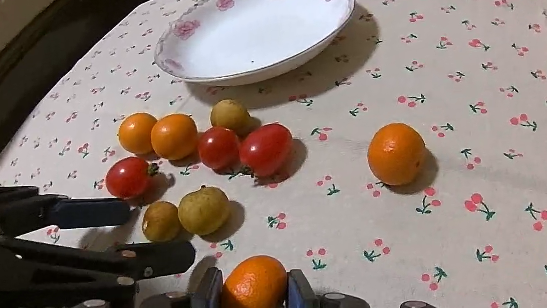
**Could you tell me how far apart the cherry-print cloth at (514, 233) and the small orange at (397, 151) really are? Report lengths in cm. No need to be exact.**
Approximately 8 centimetres.

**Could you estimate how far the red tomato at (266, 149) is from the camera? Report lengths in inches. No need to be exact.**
Depth: 9 inches.

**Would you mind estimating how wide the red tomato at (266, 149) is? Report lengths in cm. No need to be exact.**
3 centimetres or so.

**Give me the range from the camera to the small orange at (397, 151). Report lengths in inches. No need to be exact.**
It's roughly 7 inches from the lens.

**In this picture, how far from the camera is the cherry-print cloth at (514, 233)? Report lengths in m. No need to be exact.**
Depth: 0.16 metres.

